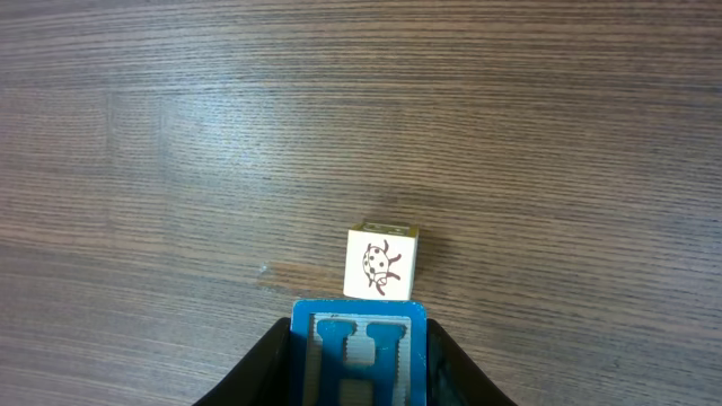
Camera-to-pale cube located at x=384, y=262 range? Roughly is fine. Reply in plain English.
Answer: It's 158 mm away.
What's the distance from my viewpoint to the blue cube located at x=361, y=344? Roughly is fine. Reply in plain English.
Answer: 82 mm from the camera.
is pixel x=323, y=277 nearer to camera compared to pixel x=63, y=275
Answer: yes
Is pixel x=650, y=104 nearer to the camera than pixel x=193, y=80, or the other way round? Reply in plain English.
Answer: Pixel x=650, y=104, by the look of it.
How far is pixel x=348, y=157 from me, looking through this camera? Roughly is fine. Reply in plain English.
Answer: I'd say 188 mm.
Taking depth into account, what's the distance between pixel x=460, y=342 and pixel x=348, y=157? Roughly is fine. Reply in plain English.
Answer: That's roughly 110 mm.
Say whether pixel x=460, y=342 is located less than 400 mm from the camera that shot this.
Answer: yes
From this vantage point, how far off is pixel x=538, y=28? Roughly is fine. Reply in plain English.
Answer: Around 166 mm.
